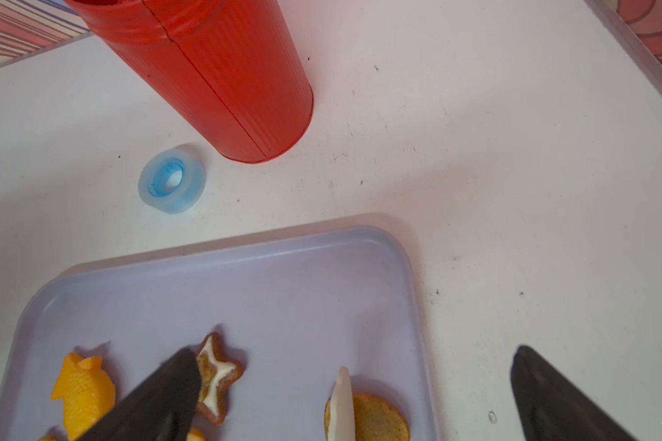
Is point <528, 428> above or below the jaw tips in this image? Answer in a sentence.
Point <528, 428> appears below the jaw tips in the image.

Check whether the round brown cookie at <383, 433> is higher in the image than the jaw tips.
No.

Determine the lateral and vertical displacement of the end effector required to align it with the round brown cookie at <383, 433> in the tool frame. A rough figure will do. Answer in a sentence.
To point right at the round brown cookie at <383, 433>, I need to shift 0.01 m right and 0.13 m down.

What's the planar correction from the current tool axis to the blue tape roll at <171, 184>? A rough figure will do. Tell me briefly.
Move the gripper 0.17 m left and 0.05 m down.

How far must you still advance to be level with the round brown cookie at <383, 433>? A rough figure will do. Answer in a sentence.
The approach-axis offset between the TCP and the round brown cookie at <383, 433> is 0.05 m.

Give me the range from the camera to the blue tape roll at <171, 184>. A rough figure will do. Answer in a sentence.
The distance from the camera to the blue tape roll at <171, 184> is 0.30 m.

